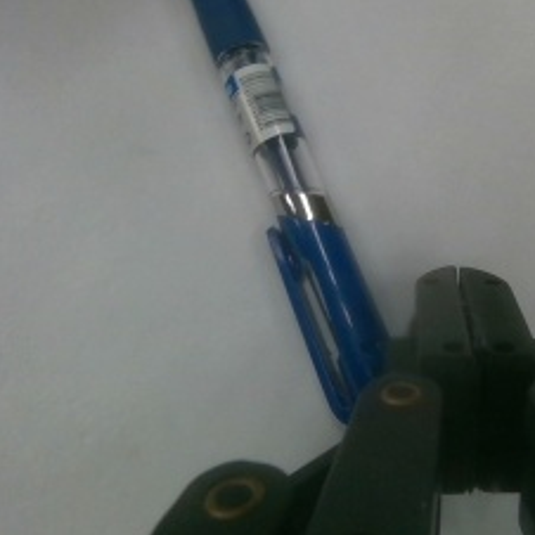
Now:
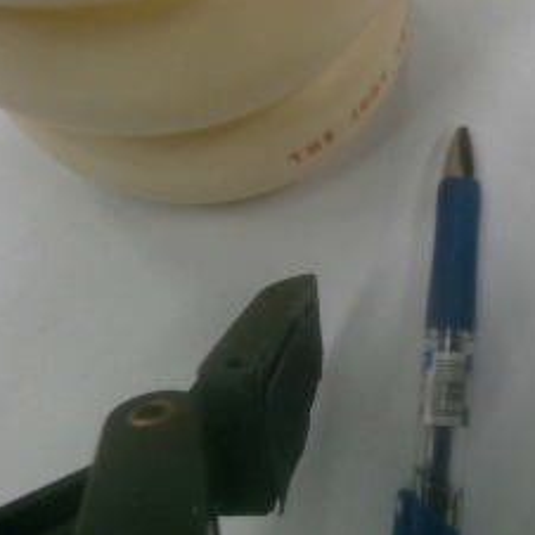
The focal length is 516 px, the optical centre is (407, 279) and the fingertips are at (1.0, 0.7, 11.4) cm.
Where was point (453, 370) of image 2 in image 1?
[262, 81]
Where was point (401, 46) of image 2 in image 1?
out of view
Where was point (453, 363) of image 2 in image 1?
[259, 74]
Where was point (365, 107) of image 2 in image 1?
out of view
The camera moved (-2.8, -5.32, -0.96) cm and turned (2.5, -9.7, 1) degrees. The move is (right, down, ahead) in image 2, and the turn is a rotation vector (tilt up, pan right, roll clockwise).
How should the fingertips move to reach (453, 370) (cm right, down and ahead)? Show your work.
Same point in image 1: (262, 81)
Lens distortion: small
Without the rotation = (262, 81) rotated by (-2.5, 9.7, -1) degrees = (351, 114)
Disparity in y = 114 - 370 = -256 px
Pixels from centre = 114 - 279 = -165 px
Depth = (focal length × move down - pixels from centre × move ahead) / disparity = (516 × (-5.32) - (-165) × (-0.96)) / (-256) = (-2745.12 - 158.4) / (-256) = -2903.52 / (-256) = 11.3 cm
Right of the camera = (x - centre x) × depth / focal length = (453 - 407) × 11.3 / 516 = 1.0 cm
Down from the camera = (y - centre y) × depth / focal length = (370 - 279) × 11.3 / 516 = 2.0 cm
Offset = (right, down, depth) - fingertips = (1.0, 2.0, 11.3) - (1.0, 0.7, 11.4) = (0.0, 1.3, -0.1) cm
If I closed now, would that point be between the fingertips? maybe
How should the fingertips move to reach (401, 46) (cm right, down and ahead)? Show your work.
Same point in image 1: out of view, so can't triangulate
Depth ≈ 12.8 cm
Right of the camera = (x - centre x) × depth / focal length = (401 - 407) × 12.8 / 516 = -0.1 cm
Down from the camera = (y - centre y) × depth / focal length = (46 - 279) × 12.8 / 516 = -5.8 cm
Offset = (right, down, depth) - fingertips = (-0.1, -5.8, 12.8) - (1.0, 0.7, 11.4) = (-1.1, -6.5, 1.4) cm
If I closed now, would that point be between the fingertips? no
